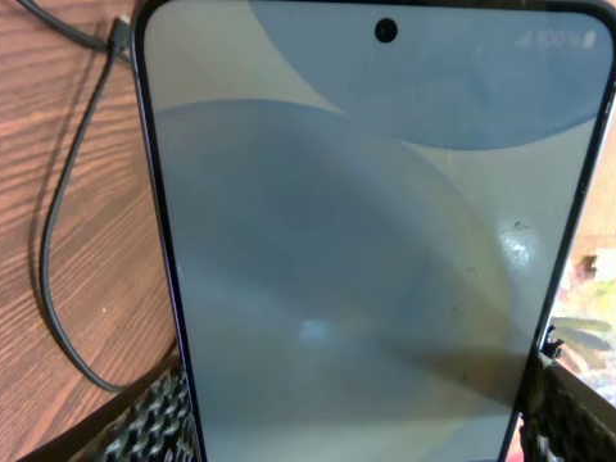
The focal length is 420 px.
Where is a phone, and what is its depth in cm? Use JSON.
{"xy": [375, 130], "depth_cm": 7.1}
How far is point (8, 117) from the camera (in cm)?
22.3
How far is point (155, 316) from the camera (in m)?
0.371
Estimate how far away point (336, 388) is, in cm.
9.4
